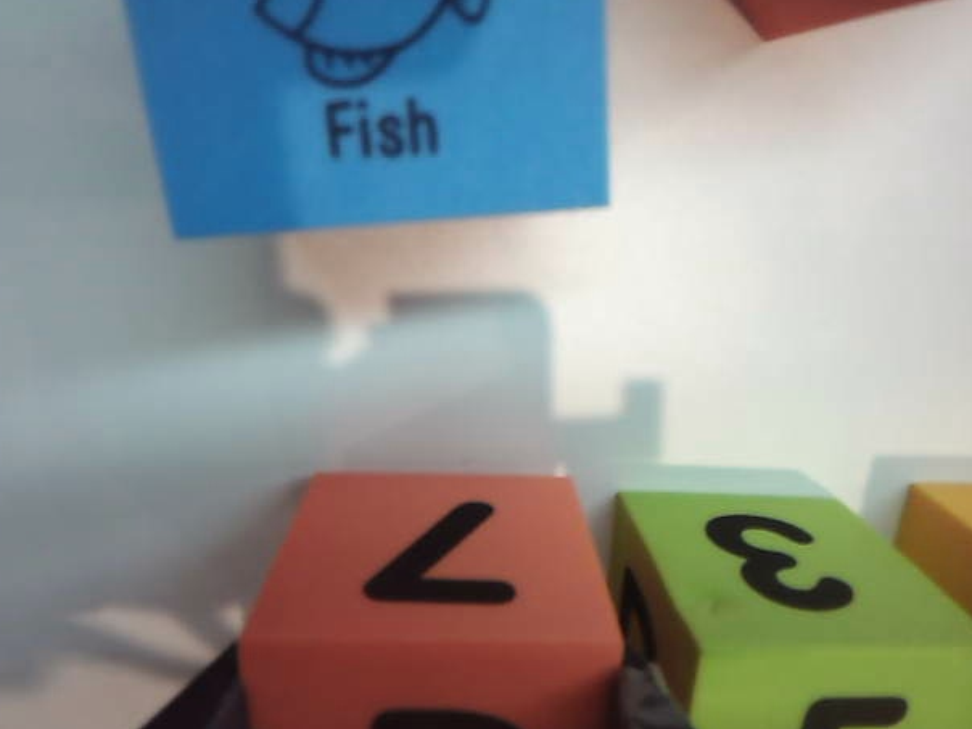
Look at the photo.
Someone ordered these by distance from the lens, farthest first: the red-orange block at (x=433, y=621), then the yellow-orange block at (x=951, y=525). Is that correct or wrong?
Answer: wrong
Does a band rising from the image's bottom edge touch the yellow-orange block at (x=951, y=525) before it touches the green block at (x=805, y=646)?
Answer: no
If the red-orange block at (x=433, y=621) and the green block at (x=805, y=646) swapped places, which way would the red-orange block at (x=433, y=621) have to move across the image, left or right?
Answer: right
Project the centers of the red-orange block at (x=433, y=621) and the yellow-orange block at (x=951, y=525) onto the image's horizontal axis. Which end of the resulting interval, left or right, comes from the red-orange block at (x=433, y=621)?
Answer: left
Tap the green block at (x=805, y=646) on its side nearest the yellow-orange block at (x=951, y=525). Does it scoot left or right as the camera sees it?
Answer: left
